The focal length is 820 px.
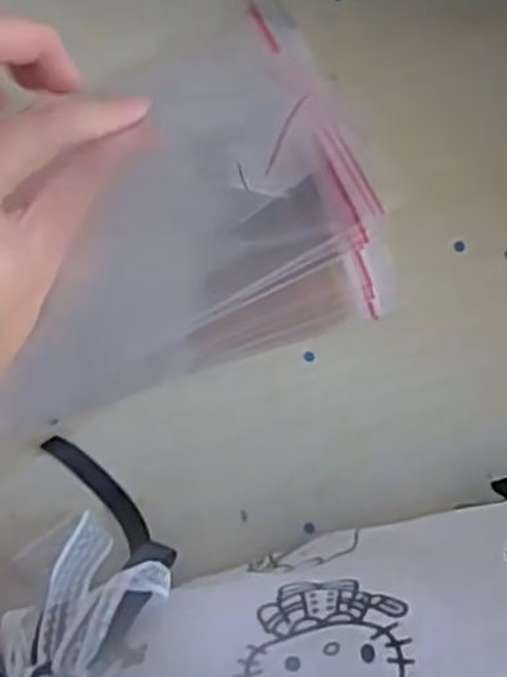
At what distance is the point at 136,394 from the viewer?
326mm

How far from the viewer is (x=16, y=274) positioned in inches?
9.88

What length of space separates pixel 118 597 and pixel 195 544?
8.5 centimetres

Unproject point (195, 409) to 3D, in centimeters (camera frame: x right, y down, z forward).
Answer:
(-2.3, 2.6, 32.7)

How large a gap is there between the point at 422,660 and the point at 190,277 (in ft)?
0.507

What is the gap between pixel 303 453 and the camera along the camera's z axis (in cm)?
32.8

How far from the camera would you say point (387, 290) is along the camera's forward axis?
307 millimetres

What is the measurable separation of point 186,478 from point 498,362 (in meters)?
0.126

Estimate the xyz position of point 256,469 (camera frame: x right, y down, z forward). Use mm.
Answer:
(1, 49, 329)

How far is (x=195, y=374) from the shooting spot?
0.325m

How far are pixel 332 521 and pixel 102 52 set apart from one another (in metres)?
0.200

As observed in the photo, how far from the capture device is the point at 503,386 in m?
0.320

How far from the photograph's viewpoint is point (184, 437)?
0.328 meters

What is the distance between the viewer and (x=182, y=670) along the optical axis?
23.7 cm

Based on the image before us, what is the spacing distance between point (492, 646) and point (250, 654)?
0.063 meters

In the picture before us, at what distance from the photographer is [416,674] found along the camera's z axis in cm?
22.3

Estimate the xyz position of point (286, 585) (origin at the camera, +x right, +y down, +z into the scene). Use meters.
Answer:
(0.009, 0.072, 0.261)
